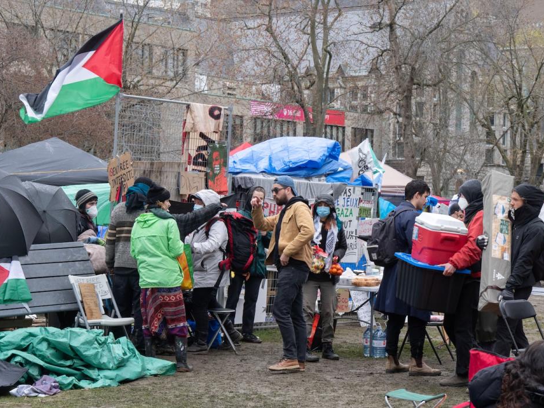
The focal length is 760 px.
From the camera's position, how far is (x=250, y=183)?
458 inches

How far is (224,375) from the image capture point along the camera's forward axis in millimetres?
7899

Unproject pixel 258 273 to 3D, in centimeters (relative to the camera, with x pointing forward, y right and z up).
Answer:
(998, -18, -92)

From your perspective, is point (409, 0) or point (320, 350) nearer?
point (320, 350)

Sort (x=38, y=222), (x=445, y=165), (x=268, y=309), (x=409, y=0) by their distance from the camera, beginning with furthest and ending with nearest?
(x=445, y=165)
(x=409, y=0)
(x=268, y=309)
(x=38, y=222)

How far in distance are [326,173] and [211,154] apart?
3.74 metres

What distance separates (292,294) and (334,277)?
1326mm

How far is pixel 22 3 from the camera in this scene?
95.7ft

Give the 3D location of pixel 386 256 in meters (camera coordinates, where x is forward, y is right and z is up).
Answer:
(8.19, 1.23, -0.57)

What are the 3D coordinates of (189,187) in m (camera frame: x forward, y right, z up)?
(10.21, -1.10, 0.23)

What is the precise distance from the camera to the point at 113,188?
31.6 ft

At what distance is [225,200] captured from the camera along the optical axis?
415 inches

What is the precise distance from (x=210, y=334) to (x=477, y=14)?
77.4 feet

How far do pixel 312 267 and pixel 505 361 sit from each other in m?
5.04

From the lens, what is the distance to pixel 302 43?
31.8m

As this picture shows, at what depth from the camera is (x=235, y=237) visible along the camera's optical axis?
9.63 metres

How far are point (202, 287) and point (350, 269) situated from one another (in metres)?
2.89

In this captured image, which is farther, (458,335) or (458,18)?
(458,18)

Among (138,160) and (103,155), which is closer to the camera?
(138,160)

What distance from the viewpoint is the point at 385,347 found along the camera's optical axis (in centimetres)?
921

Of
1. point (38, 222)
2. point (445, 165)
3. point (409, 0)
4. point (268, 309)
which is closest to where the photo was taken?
point (38, 222)

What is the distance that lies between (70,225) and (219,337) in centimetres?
235

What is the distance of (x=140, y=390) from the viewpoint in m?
7.07
